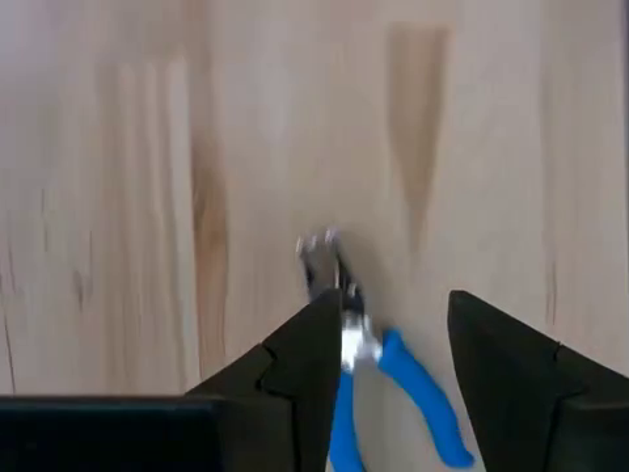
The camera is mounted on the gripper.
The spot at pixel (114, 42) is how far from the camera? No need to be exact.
Approximately 20 centimeters.
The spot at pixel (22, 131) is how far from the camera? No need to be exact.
Approximately 20 centimeters.
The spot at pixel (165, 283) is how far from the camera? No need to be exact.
Approximately 20 centimeters.
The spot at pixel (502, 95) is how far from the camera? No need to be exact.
Approximately 21 centimeters.
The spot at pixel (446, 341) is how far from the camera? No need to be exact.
Approximately 21 centimeters.
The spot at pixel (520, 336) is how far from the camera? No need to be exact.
Approximately 7 centimeters.
